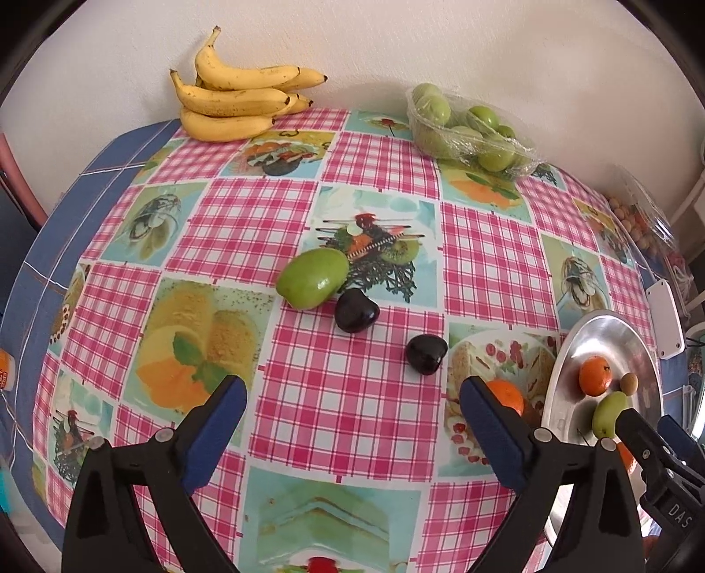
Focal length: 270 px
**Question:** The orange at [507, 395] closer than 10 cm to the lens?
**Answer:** nope

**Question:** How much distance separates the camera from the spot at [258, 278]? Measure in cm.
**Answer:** ~20.7 cm

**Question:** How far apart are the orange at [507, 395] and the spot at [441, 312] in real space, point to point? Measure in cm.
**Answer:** ~8.2 cm

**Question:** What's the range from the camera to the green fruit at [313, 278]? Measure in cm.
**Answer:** ~17.5 cm

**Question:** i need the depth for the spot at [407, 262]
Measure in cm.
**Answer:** ~22.0 cm

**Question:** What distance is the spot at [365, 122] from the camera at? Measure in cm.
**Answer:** ~32.7 cm

